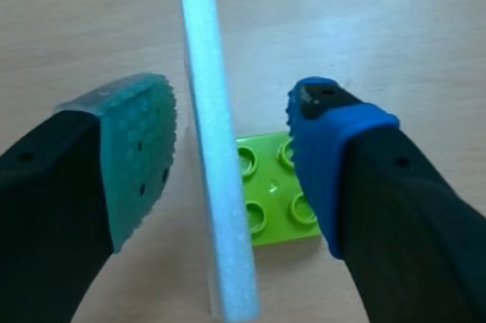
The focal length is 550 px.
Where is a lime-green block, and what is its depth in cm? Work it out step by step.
Location: (278, 211)
Edge pixels: (266, 134), (286, 241)
Size in pixels = √((286 - 266)² + (241 - 134)²) = 109 px
Actual size ≈ 3.3 cm
Distance = focal length · actual size / size in pixels = 550 · 3.3 / 109 = 16.7 cm
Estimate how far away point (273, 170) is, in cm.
17.3
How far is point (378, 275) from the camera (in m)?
0.088
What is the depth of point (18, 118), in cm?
18.7
